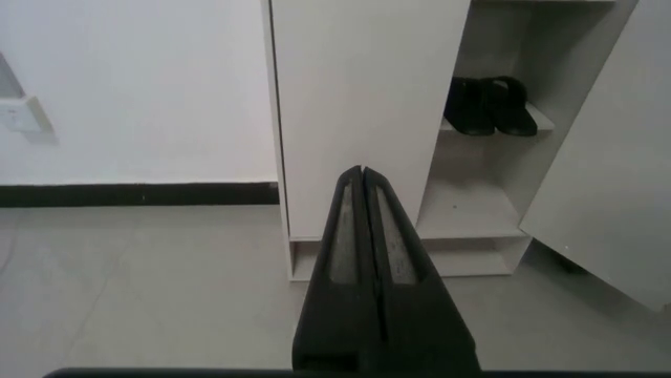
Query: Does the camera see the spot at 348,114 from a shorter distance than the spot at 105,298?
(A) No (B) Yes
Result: (B) Yes
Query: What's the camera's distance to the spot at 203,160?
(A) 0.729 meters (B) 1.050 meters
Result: (A) 0.729 meters
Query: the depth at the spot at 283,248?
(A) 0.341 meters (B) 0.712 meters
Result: (B) 0.712 meters
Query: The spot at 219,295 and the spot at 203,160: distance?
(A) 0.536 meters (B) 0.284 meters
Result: (B) 0.284 meters
